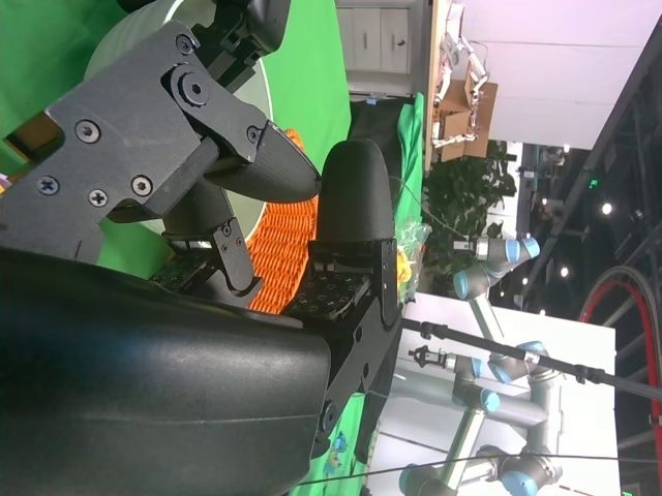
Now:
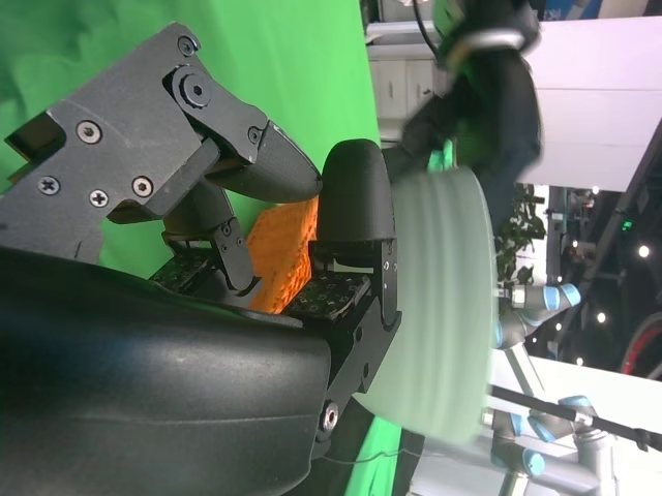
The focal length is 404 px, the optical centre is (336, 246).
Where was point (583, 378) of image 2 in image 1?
[541, 325]
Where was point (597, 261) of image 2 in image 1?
[563, 218]
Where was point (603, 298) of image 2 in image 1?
[567, 253]
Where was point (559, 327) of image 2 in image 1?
[525, 281]
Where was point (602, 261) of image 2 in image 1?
[568, 218]
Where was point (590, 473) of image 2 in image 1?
[539, 409]
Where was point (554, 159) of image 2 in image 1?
[526, 116]
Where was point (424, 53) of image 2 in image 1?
[401, 2]
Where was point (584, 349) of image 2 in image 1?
[548, 302]
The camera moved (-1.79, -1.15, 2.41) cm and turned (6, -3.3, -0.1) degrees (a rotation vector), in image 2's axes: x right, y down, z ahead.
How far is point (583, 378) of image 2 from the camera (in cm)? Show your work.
Match in image 1: (541, 325)
Lens distortion: small
Without the rotation = (541, 325) rotated by (-6, 3.3, 0.1) degrees = (577, 374)
Disparity in x = 577 - 583 = -6 px, too small to triangulate
Depth by eye ≈ 173.8 cm
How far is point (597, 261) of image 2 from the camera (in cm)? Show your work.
Match in image 1: (563, 218)
Lens distortion: small
Without the rotation = (563, 218) rotated by (-6, 3.3, 0.1) degrees = (594, 261)
Disparity in x = 594 - 597 = -3 px, too small to triangulate
Depth by eye ≈ 466.6 cm
